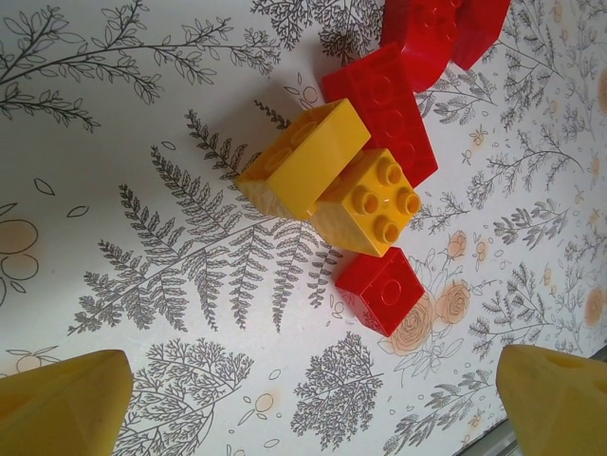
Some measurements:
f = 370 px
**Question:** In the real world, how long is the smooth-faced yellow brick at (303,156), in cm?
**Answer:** 5.5

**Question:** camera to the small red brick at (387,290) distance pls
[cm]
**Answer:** 17.6

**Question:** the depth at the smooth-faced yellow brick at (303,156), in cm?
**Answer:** 13.4

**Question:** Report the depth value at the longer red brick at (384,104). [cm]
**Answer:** 16.4

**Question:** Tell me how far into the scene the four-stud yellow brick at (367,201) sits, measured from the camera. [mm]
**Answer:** 141

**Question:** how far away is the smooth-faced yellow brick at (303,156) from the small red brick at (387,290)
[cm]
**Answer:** 8.0

